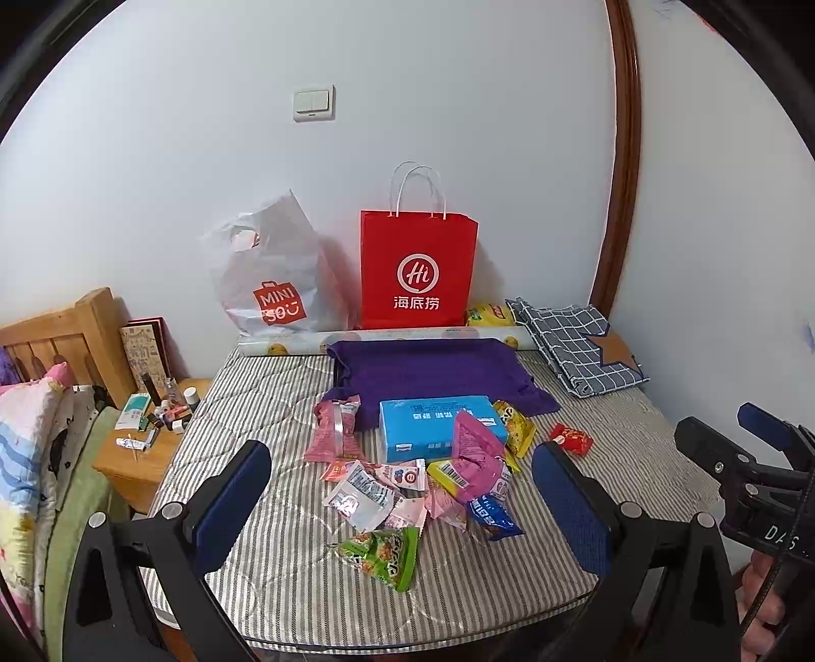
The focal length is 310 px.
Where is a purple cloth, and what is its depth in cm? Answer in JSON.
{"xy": [377, 370], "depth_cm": 57.3}
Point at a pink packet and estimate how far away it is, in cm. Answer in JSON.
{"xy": [332, 440], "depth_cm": 37.1}
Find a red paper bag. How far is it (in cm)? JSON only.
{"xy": [414, 256], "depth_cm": 60.3}
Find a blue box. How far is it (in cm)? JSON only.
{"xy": [414, 428], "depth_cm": 37.0}
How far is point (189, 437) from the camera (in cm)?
38.7
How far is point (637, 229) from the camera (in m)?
0.616
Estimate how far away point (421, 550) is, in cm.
28.3
